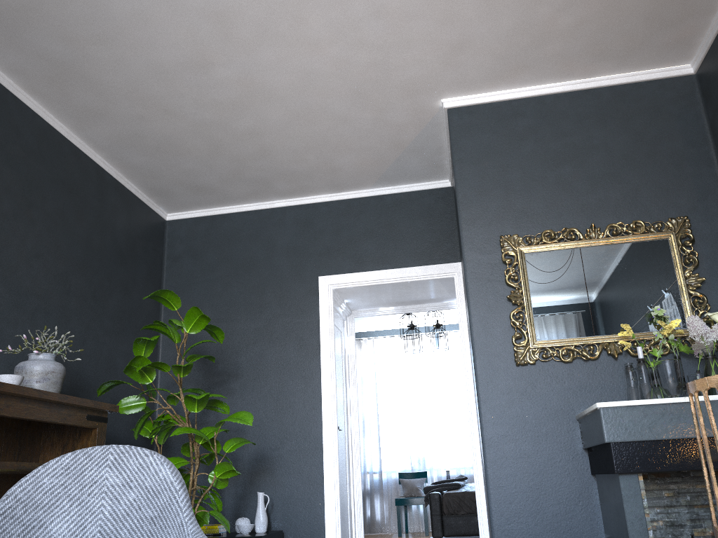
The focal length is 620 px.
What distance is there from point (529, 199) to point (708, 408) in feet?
8.69

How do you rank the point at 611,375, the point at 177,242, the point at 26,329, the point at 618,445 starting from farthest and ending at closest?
the point at 177,242 → the point at 26,329 → the point at 611,375 → the point at 618,445

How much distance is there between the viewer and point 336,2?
10.3 ft

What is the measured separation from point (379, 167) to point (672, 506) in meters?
2.99

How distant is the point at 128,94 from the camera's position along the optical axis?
3.80 metres

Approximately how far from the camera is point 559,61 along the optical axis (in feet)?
12.1

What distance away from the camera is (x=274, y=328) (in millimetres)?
4973

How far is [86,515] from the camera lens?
158 centimetres

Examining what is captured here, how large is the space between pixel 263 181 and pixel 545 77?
2.27 m

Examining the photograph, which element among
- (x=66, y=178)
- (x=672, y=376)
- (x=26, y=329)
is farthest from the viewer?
(x=66, y=178)

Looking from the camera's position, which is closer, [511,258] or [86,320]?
[511,258]

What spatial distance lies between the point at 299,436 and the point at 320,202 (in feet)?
6.30

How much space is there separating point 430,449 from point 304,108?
240 inches

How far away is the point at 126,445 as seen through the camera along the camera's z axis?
1679 mm

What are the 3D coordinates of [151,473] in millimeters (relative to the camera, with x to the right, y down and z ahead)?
(-537, 504, 1611)

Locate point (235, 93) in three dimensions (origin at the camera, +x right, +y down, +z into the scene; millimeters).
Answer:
(-759, -1145, 3835)

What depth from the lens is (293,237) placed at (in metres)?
5.19

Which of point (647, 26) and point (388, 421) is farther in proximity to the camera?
point (388, 421)

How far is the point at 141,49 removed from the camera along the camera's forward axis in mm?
3414

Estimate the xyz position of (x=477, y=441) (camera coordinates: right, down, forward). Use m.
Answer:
(0.84, 1.15, 4.41)

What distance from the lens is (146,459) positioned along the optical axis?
5.38 feet

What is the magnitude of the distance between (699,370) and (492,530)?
1.35m

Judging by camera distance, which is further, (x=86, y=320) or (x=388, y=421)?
(x=388, y=421)
